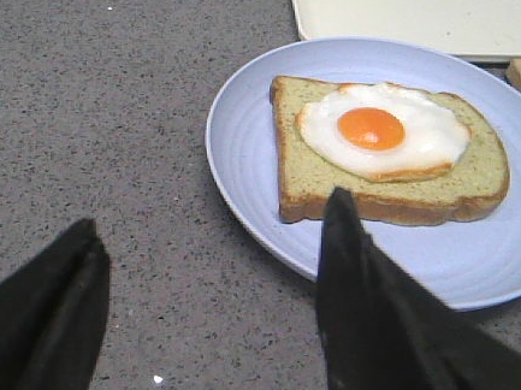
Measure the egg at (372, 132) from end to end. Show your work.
Actual size ≈ 10.4 cm
Opposite edges: (300, 132), (469, 132)
Apparent size = 469 - 300 = 169 px
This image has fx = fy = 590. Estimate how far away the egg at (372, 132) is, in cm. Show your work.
Depth = focal length * actual size / apparent size = 590 * 10.4 / 169 = 36.3 cm
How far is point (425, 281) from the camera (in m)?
0.322
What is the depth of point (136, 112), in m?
0.417
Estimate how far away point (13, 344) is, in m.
0.074
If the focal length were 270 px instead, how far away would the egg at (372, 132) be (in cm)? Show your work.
Depth = focal length * actual size / apparent size = 270 * 10.4 / 169 = 16.6 cm
